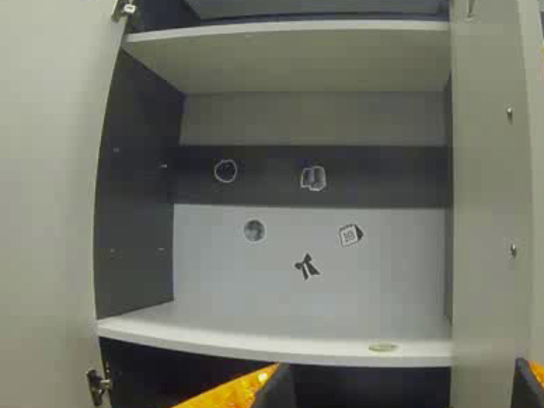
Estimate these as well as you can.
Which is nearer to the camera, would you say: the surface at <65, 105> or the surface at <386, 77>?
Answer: surface at <65, 105>
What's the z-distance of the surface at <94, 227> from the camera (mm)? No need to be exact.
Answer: 596
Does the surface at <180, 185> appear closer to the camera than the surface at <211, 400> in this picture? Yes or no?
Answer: No
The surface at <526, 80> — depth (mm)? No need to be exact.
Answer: 212
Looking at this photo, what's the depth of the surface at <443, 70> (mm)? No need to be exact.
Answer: 642
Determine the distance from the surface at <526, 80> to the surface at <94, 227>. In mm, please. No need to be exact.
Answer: 561
